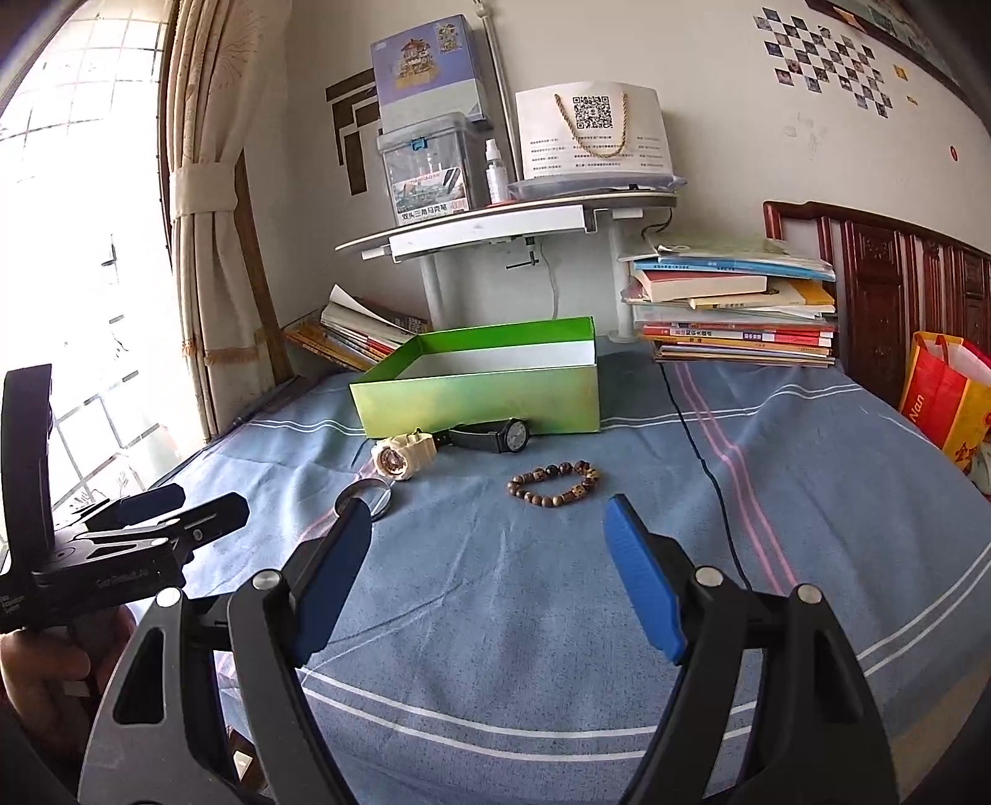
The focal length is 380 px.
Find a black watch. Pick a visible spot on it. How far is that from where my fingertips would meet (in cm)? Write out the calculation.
Where the fingertips would meet: at (493, 507), depth: about 12.9 cm
Black watch: at (507, 434), depth: about 35.9 cm
Ahead = object depth - fingertip depth = 35.9 - 12.9 = 23.0 cm
Right of the fingertips: about 1.6 cm
Down from the fingertips: about -0.6 cm
Distance = sqrt(ahead^2 + right^2 + down^2) = sqrt(23.0^2 + 1.6^2 + (-0.6)^2) = 23.1 cm
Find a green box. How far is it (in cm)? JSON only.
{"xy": [534, 373], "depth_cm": 36.1}
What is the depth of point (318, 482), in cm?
37.0
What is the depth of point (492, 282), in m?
0.723
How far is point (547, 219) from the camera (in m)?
0.393
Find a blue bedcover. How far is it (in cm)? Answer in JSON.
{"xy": [487, 664], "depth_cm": 17.3}
